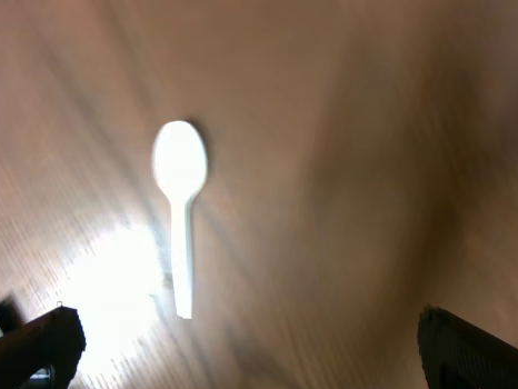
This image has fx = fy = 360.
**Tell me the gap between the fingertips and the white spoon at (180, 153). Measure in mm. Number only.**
231

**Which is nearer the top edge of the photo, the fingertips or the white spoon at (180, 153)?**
the white spoon at (180, 153)

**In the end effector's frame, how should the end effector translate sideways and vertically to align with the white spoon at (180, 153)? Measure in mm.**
left: 56 and down: 27

